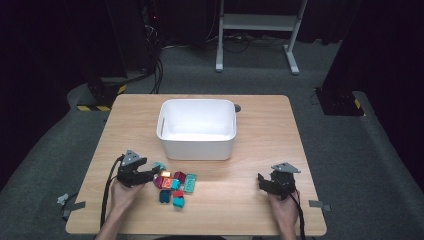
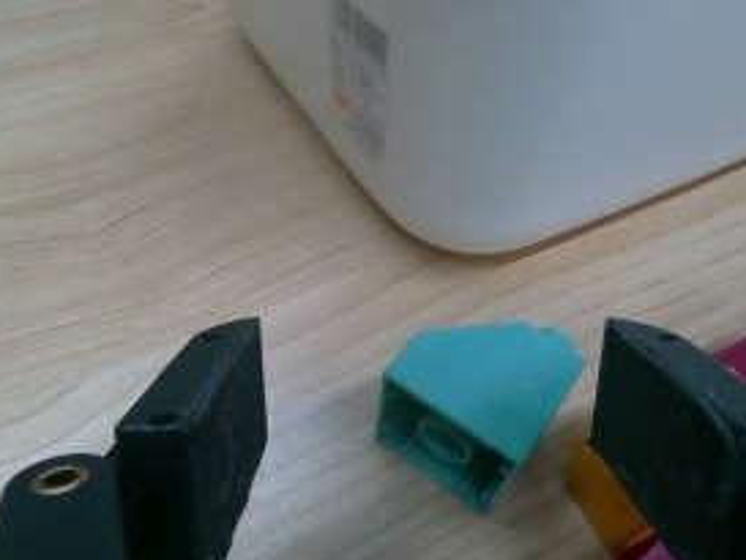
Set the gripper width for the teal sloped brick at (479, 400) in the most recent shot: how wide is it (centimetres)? roughly 3.1 centimeters
